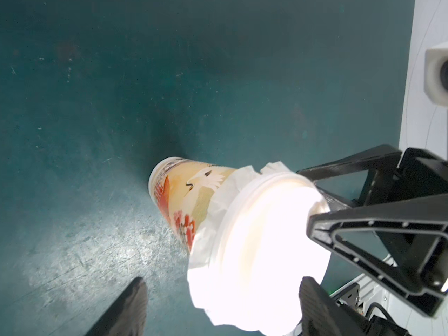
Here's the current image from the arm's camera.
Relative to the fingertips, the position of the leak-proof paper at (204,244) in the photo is higher.
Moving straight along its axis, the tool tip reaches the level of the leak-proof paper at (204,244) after 0.029 m.
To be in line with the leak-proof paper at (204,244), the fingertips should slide 0.010 m to the left.
